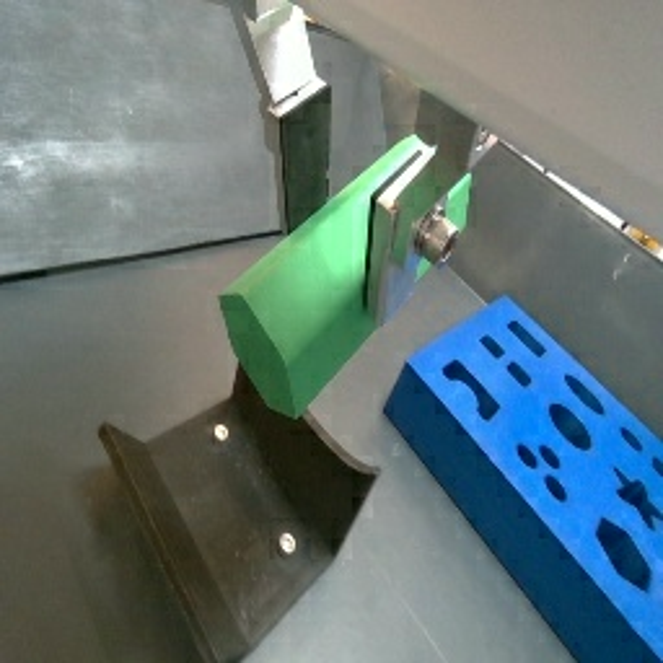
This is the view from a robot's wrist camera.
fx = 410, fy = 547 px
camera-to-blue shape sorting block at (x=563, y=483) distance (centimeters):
32
